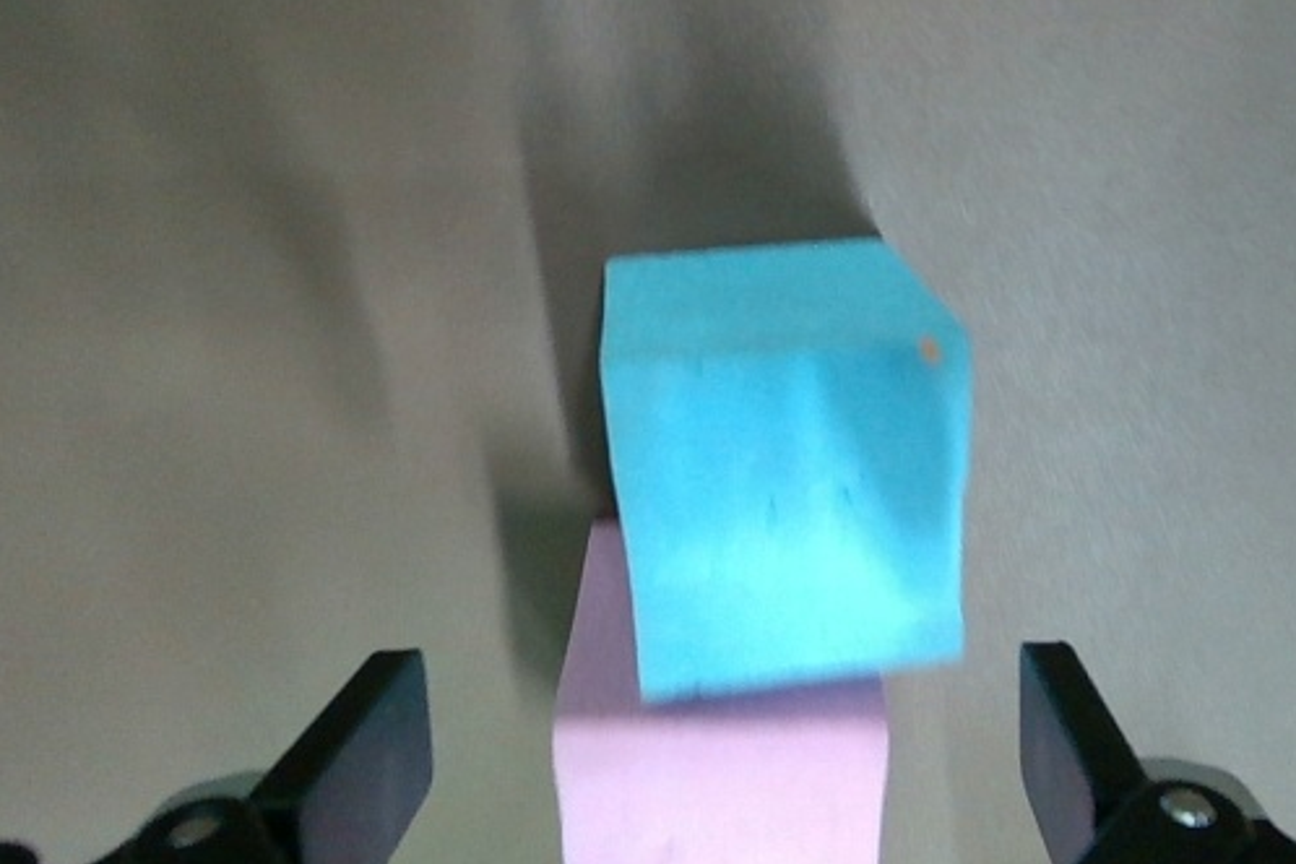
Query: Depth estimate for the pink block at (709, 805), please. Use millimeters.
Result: 178 mm
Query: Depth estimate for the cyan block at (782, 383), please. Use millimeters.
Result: 160 mm
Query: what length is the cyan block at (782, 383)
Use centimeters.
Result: 8.3 cm
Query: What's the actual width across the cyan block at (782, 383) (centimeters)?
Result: 5.8 cm
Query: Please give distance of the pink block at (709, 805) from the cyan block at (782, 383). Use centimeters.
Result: 8.0 cm
